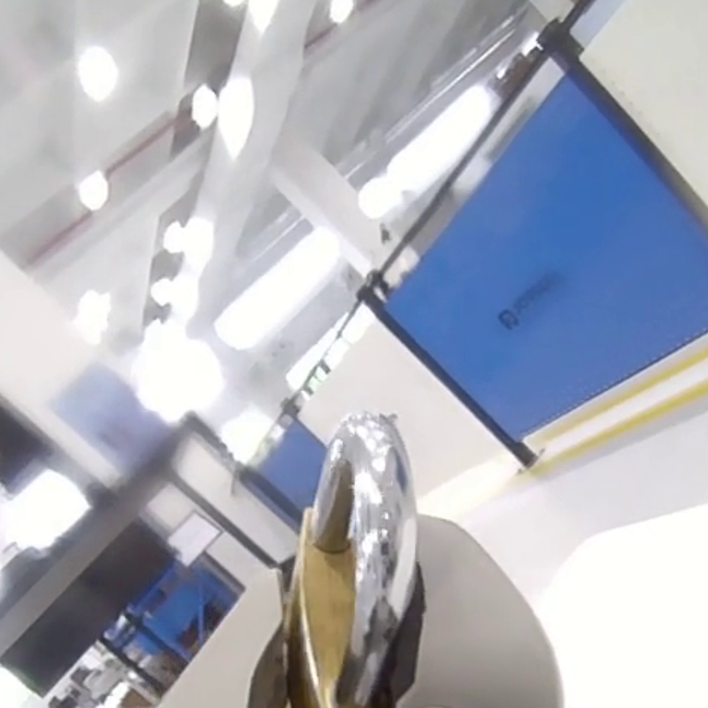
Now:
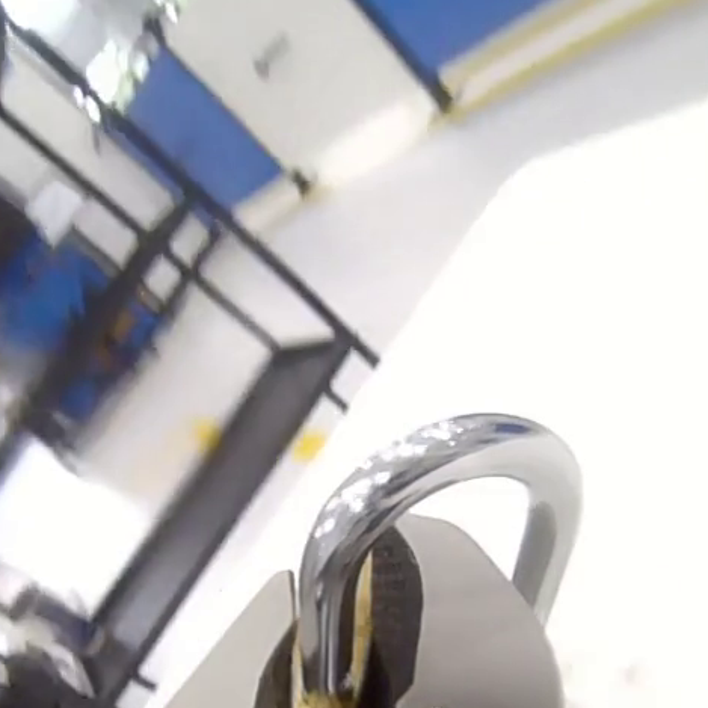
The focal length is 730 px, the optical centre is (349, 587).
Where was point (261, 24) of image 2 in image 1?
[373, 403]
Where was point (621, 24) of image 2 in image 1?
[673, 401]
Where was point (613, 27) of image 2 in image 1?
[666, 403]
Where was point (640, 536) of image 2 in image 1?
out of view
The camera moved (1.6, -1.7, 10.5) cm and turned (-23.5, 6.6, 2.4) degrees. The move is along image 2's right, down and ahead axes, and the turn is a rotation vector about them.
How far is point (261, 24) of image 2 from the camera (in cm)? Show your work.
Match in image 1: (373, 403)
Lens distortion: too large to triangulate
Depth by eye ≈ 278.1 cm
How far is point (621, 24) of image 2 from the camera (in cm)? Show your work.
Match in image 1: (673, 401)
Lens distortion: too large to triangulate
Depth by eye ≈ 205.7 cm
